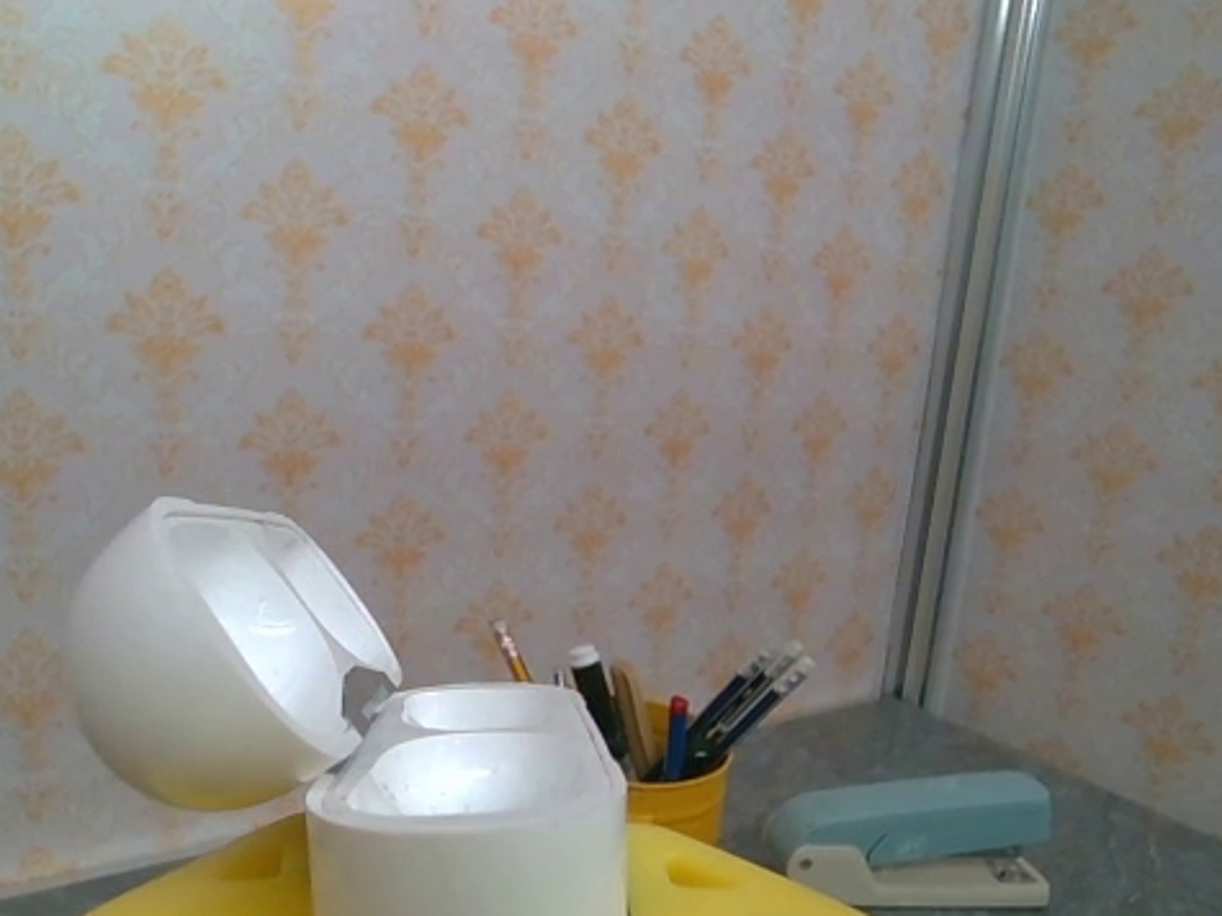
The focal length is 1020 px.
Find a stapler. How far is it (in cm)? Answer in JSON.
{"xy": [930, 842], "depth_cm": 53.8}
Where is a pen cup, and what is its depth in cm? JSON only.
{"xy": [677, 804], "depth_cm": 42.5}
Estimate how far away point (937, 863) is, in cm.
55.4
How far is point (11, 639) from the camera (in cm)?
52.2
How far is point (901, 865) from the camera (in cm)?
55.0
